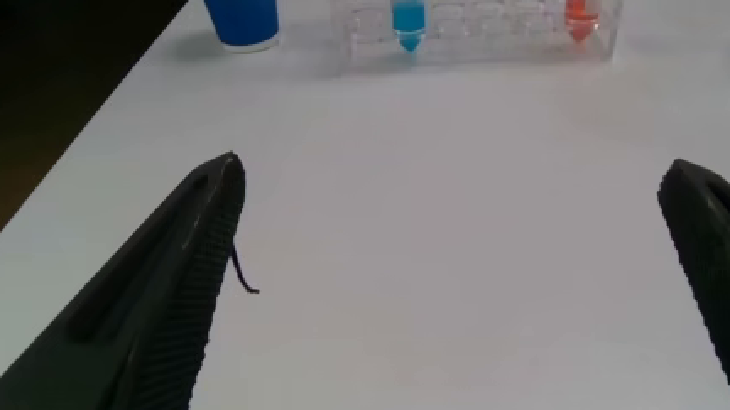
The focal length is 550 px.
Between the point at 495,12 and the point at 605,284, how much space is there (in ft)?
0.862

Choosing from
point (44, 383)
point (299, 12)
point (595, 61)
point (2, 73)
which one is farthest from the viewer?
point (2, 73)

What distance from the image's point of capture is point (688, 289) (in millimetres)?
267

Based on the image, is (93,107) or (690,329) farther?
(93,107)

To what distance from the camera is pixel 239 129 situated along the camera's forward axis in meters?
0.424

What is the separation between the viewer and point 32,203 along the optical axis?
0.381 metres

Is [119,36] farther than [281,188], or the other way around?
[119,36]

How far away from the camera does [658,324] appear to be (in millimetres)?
254

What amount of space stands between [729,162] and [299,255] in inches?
10.97

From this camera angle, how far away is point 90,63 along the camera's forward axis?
7.807 ft

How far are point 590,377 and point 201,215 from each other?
8.18 inches

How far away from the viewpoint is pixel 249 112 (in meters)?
0.443

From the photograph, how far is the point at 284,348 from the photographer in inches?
10.61

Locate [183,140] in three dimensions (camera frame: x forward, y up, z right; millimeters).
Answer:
(419, 48, -136)

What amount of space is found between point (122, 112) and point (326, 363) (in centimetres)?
31.2

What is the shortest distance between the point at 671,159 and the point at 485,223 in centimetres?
13.9

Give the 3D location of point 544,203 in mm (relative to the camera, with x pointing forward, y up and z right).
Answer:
(326, 1, 110)

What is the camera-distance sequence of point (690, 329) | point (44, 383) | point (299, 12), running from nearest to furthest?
point (44, 383) → point (690, 329) → point (299, 12)

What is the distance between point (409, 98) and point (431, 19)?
0.245ft

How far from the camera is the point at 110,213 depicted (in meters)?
0.364

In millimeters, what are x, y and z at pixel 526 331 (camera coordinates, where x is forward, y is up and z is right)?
(260, -61, 78)

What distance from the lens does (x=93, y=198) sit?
37.7cm

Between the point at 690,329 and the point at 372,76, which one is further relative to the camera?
the point at 372,76
